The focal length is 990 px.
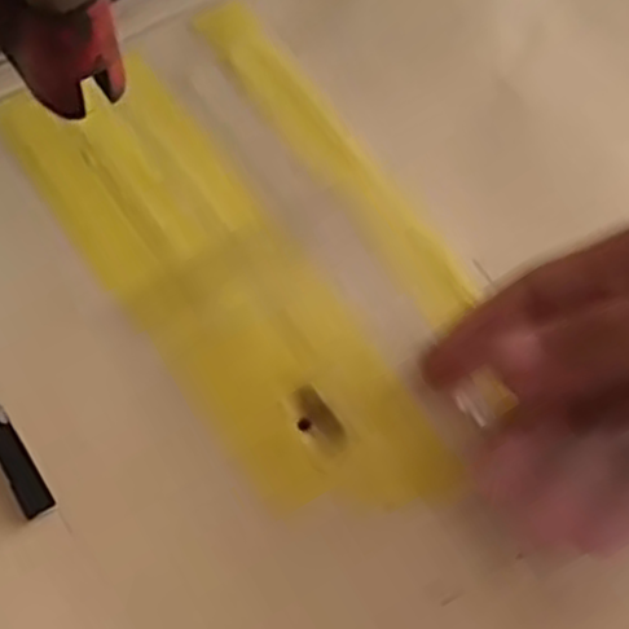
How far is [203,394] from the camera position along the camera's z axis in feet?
1.015

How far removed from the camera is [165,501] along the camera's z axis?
290 mm

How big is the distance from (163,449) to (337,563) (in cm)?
6.3

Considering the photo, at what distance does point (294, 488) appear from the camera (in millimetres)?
294

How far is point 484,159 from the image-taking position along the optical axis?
0.361 metres

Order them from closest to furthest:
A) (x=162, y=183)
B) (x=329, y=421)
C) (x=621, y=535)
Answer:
1. (x=621, y=535)
2. (x=329, y=421)
3. (x=162, y=183)

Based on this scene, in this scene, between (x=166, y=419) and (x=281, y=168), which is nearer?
(x=166, y=419)

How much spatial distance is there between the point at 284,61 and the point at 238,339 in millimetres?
117

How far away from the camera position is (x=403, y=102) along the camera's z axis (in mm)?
371

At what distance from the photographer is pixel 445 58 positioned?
0.380m

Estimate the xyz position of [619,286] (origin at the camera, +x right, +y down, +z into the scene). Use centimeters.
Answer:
(8.4, -0.7, 28.5)

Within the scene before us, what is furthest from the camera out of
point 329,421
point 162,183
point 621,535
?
point 162,183

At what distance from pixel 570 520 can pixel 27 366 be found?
0.555ft

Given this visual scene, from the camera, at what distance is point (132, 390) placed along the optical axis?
1.008 feet

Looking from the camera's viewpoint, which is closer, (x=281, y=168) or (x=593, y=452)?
(x=593, y=452)

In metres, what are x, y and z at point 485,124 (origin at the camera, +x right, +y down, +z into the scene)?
(0.060, -0.067, 0.370)

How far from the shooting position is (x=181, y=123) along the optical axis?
1.191 ft

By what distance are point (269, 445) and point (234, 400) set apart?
19 millimetres

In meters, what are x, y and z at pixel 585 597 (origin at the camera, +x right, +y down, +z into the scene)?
(0.074, 0.077, 0.272)

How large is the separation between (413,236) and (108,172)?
10.9 centimetres

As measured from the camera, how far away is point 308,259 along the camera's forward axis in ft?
1.103

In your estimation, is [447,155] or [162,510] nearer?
[162,510]

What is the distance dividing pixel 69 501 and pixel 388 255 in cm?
13.3
